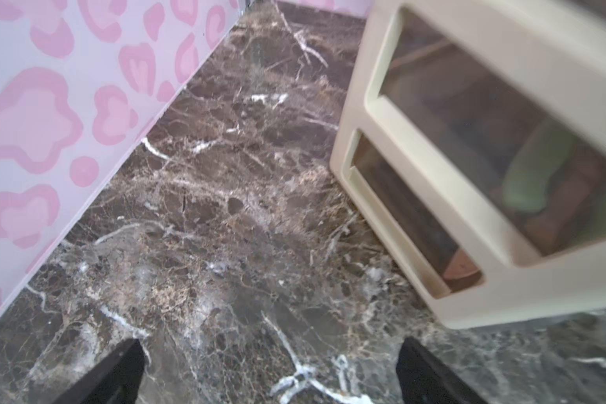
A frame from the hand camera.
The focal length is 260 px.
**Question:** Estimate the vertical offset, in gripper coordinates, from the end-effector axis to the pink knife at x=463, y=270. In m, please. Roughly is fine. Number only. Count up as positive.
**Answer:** -0.02

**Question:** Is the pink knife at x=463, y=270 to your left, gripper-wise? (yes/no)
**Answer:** No.

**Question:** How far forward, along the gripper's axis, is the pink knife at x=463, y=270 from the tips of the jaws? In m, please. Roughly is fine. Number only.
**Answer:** 0.07

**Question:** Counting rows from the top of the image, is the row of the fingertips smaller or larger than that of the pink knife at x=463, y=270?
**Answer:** Larger.

